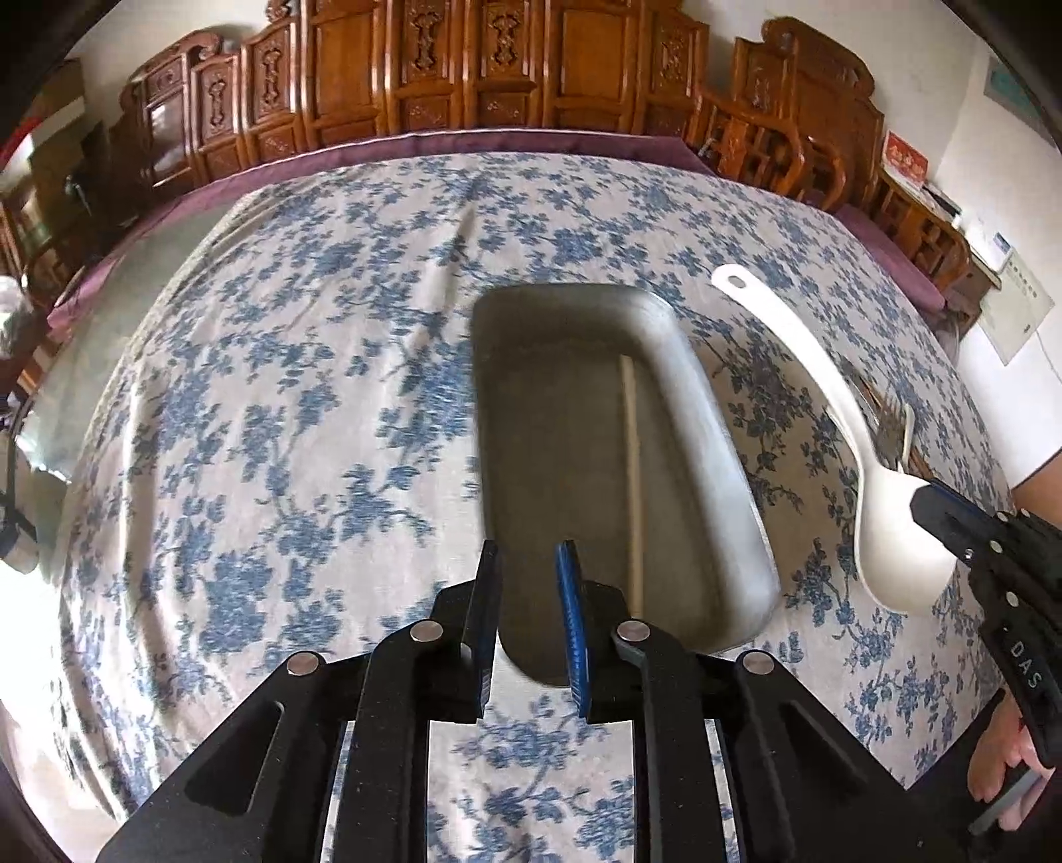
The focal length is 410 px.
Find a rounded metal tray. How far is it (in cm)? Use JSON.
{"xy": [704, 424], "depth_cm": 20.1}
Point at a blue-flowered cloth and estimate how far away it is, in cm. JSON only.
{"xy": [279, 411], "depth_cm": 23.6}
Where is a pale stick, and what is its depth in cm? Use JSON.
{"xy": [631, 464], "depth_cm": 22.9}
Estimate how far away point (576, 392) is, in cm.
25.0
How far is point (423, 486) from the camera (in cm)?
21.6
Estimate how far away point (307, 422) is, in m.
0.232
